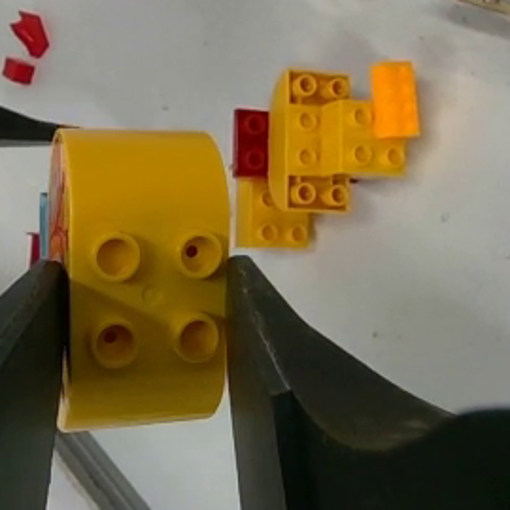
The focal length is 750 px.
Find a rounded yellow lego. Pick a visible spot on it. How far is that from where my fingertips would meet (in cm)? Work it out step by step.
Where the fingertips would meet: pixel (147, 274), depth ≈ 14.9 cm
Rounded yellow lego: pixel (144, 267), depth ≈ 14.0 cm
Forward = object depth - fingertip depth = 14.0 - 14.9 = -0.9 cm
Right of the fingertips ≈ 0.0 cm
Down from the fingertips ≈ -0.2 cm
Straight-line distance = √(forward² + right² + down²) = √((-0.9)² + 0.0² + (-0.2)²) = 0.9 cm
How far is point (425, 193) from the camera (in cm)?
33.2
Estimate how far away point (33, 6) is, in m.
0.59
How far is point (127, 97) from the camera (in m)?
0.49
